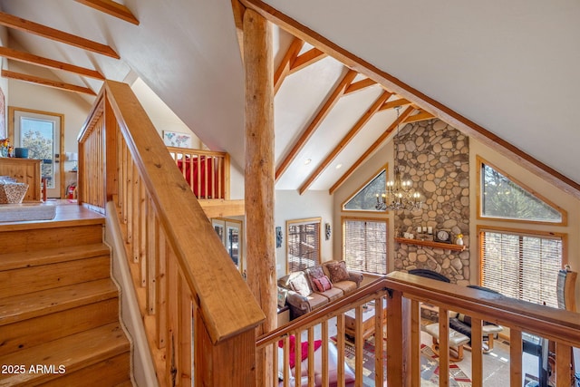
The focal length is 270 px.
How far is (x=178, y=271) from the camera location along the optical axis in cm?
79

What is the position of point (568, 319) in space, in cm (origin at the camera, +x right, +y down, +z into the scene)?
(83, 38, 81)

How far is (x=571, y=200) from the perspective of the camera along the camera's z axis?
521 cm

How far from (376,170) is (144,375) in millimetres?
7757

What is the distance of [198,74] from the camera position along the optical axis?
372 centimetres

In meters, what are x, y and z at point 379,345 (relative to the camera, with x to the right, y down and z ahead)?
(0.43, 0.73, 1.29)

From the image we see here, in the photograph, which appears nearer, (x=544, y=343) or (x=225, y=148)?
(x=544, y=343)

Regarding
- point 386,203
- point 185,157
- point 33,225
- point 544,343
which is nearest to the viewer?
point 33,225

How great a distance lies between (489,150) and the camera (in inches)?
241

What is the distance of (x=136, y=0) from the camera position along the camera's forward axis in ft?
10.6

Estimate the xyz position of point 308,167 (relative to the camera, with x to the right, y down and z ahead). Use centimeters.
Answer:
(46, -64, 666)

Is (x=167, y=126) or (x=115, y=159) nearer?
(x=115, y=159)

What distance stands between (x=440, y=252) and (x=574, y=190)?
4.93 metres

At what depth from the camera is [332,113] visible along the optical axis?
209 inches

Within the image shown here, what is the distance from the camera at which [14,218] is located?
160cm

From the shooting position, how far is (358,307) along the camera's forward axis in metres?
1.35

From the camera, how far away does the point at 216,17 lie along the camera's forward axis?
9.21 ft

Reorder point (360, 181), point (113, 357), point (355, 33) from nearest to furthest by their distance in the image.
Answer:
1. point (113, 357)
2. point (355, 33)
3. point (360, 181)

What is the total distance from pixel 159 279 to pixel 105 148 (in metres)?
1.11

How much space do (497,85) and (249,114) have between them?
1.88 meters

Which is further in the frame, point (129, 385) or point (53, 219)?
point (53, 219)

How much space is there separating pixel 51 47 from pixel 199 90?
150 inches

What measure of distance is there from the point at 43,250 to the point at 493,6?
2.67m
